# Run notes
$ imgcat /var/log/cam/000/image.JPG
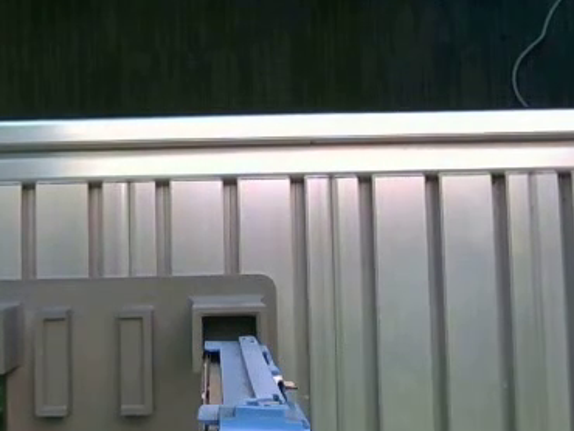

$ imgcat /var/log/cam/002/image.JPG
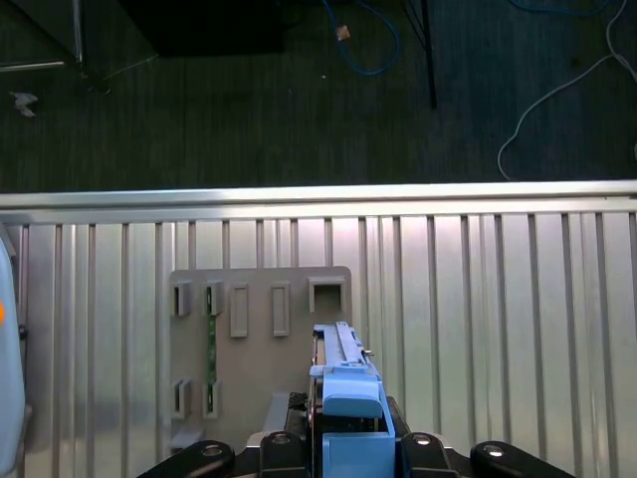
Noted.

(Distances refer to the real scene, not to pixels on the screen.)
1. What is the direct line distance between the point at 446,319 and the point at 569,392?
16.5 cm
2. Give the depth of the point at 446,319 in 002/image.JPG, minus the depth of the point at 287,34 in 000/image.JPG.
-73.9 cm
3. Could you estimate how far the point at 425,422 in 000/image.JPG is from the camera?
36.7 cm
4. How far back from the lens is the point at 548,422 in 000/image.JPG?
37.6 cm
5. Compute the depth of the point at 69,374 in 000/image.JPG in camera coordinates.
33.0 cm
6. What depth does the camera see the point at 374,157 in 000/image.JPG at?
37.1 cm
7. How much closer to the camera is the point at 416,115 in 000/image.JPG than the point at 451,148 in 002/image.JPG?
90.6 cm
